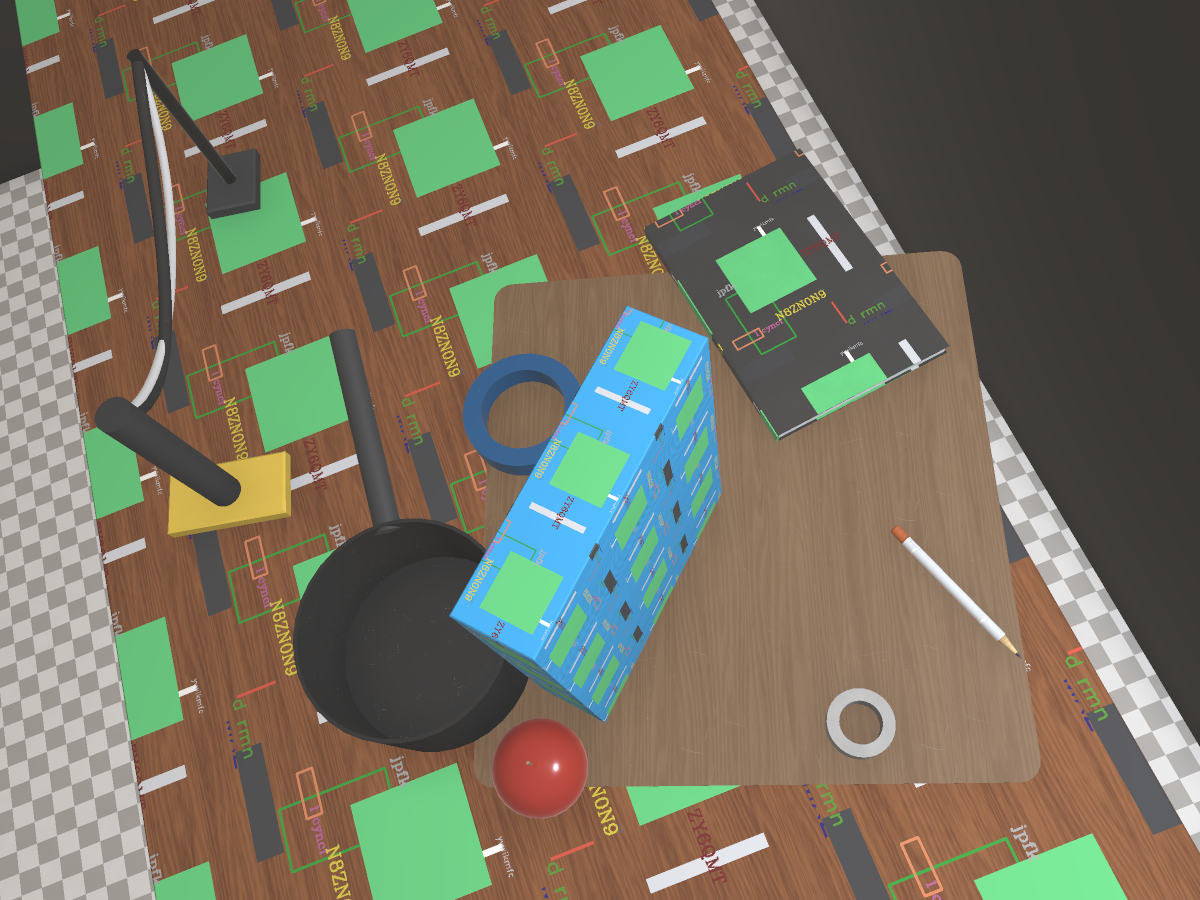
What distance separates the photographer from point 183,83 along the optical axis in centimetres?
111.9

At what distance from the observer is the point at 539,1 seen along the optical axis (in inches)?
42.85

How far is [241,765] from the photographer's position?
819 millimetres

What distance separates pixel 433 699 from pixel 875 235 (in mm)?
1155

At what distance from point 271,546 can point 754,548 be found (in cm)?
42.8

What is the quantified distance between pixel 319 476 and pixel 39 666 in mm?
954

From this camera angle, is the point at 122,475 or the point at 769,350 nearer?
the point at 769,350

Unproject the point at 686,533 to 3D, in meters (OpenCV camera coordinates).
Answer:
(0.068, 0.065, 0.777)

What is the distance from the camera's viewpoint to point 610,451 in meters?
0.571

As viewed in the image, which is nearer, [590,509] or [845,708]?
[590,509]

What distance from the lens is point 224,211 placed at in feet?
3.374

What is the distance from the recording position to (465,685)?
31.98 inches

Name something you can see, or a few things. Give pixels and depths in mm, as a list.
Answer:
- pen [953, 588]: 782 mm
- pot [396, 614]: 843 mm

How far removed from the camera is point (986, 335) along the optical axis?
1.432 metres

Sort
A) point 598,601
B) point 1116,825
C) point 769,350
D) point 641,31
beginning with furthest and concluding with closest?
point 641,31 > point 769,350 > point 1116,825 > point 598,601

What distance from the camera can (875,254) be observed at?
0.897 m

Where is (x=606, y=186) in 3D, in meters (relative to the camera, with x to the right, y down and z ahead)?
(0.006, -0.261, 0.984)

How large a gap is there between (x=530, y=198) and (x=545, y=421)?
24.6cm
